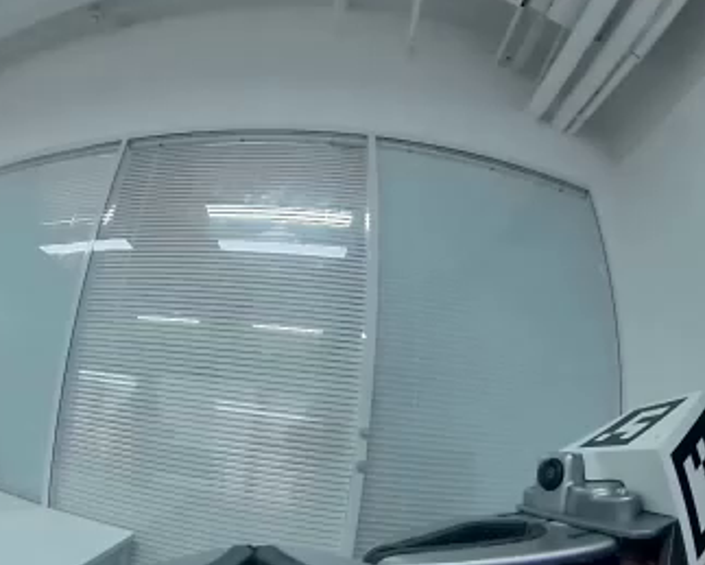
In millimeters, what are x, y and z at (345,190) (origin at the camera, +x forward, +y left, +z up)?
(1333, 18, 351)

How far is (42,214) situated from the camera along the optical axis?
3.684 feet

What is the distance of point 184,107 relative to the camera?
1.440 m

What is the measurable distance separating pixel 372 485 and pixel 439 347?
0.498m

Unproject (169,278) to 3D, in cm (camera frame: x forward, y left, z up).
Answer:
(107.4, 63.7, 4.5)

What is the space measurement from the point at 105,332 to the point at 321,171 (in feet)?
3.380

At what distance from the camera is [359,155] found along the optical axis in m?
1.424

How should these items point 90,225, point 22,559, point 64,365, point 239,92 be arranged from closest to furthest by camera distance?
point 22,559
point 64,365
point 90,225
point 239,92

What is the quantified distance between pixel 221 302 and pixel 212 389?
0.995 ft

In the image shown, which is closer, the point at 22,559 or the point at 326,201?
the point at 22,559

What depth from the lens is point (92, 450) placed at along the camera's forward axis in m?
0.764

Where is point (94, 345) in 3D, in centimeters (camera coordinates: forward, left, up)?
(92.1, 89.4, -17.4)

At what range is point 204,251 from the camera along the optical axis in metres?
1.138

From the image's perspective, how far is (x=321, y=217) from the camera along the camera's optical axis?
1265 millimetres

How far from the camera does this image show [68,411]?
0.801 meters

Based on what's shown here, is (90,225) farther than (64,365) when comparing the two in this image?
Yes

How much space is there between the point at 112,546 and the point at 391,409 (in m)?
0.945

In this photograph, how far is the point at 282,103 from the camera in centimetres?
150.4

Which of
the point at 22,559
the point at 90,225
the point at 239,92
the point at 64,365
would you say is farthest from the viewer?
the point at 239,92

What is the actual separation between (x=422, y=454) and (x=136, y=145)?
1725mm

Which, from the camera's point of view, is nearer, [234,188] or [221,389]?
[221,389]

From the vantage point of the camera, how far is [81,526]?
576 mm

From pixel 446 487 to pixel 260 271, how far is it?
0.943 m
